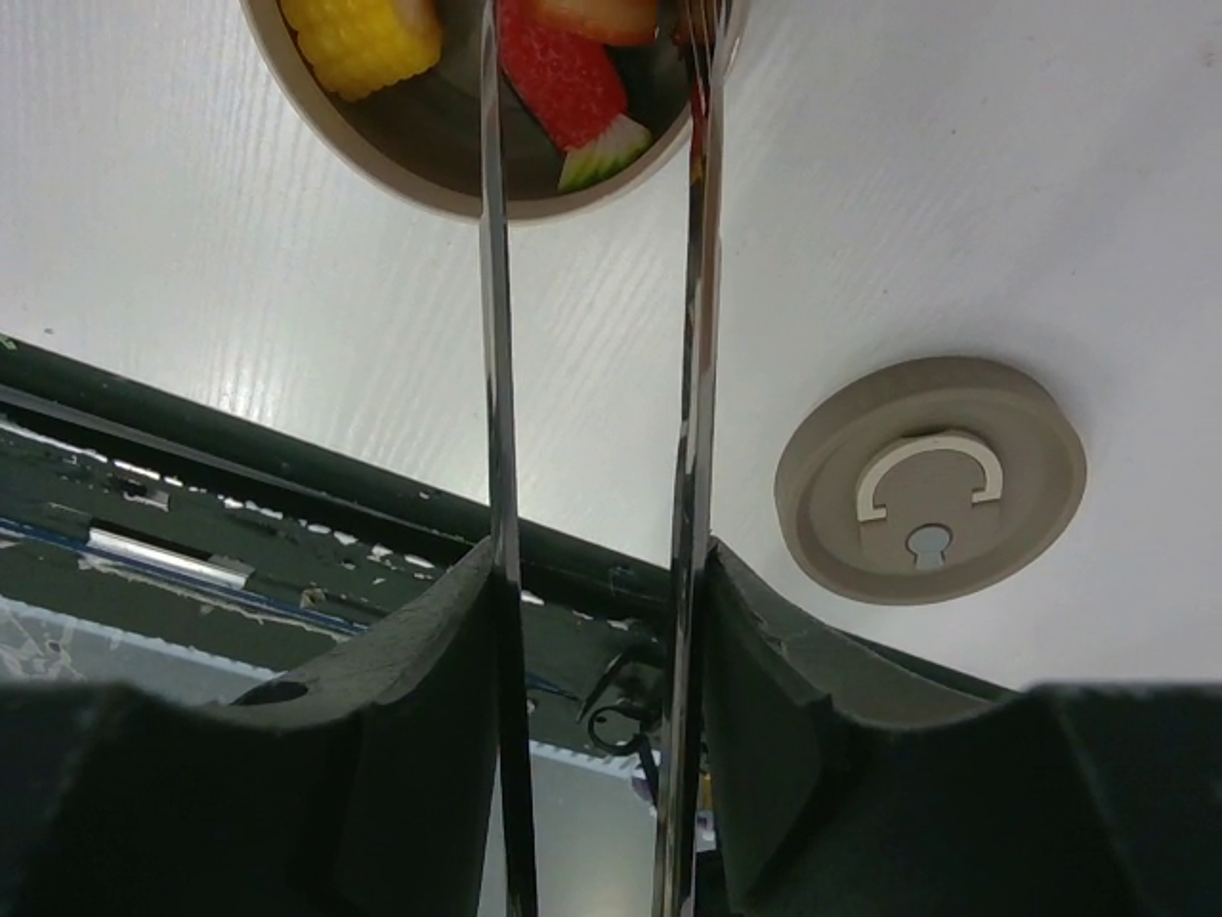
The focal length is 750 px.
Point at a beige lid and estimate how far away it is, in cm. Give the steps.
Pixel: (936, 476)
Endpoints: (787, 541), (1066, 421)
Size in the image = √((1066 − 787)² + (541 − 421)²) = 304 px
Actual size ≈ 11.1 cm
Depth = focal length × actual size ÷ size in the image = 750 × 11.1 ÷ 304 = 27.4 cm
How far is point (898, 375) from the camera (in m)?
0.271
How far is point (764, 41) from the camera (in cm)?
20.9
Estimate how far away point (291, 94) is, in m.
0.173
